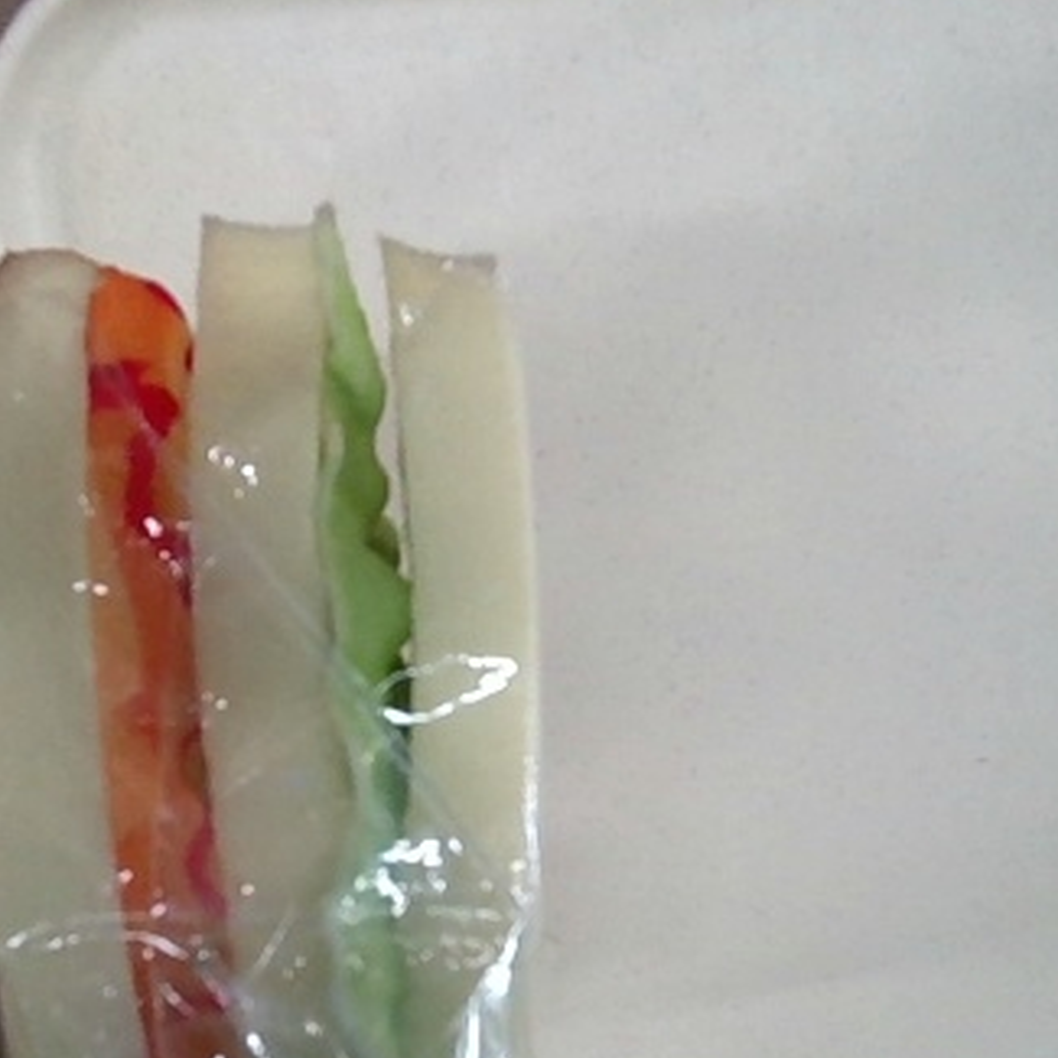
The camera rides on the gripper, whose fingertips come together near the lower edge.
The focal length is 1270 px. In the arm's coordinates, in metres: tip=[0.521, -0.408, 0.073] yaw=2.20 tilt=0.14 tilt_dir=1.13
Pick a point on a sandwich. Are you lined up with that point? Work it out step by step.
Sandwich: pixel (255, 795)
Going straight down, the gripper lands at: (322, 826)
Offset right in the picture ≈ -0.004 m
Offset up in the picture ≈ 0.059 m
Picture right, in the arm's axes = (cos(yaw), sin(yaw)) = (cos(2.20), sin(2.20)) = (-0.589, 0.808)
Picture up, in the arm's axes = (-sin(yaw), cos(yaw)) = (-0.808, -0.589)
Move = offset right × picture right + offset up × picture up = -0.004 × (-0.589, 0.808) + 0.059 × (-0.808, -0.589) = (-0.045, -0.038) m
New position = tip + move = (0.521, -0.408) + (-0.045, -0.038) = (0.476, -0.446) m
Distance to move = √((-0.045)² + (-0.038)²) = 0.059 m
Lined up (within 0.02 m)? 0.059 ≥ 0.02, so no
